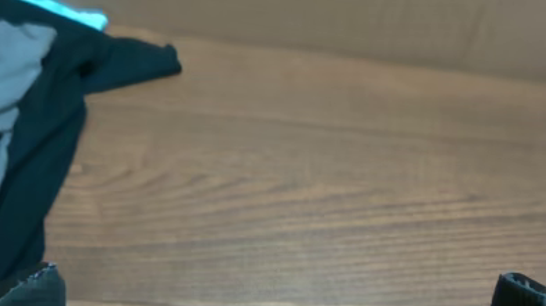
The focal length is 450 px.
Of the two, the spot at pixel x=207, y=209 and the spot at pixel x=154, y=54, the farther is the spot at pixel x=154, y=54.
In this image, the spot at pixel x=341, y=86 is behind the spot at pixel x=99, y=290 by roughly 0.252 meters.
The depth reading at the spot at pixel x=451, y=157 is 0.484 meters.
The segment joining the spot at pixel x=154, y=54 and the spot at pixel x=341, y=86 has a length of 0.225 meters.
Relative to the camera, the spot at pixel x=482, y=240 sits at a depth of 0.399 meters.
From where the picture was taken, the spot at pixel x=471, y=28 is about 0.613 meters away.
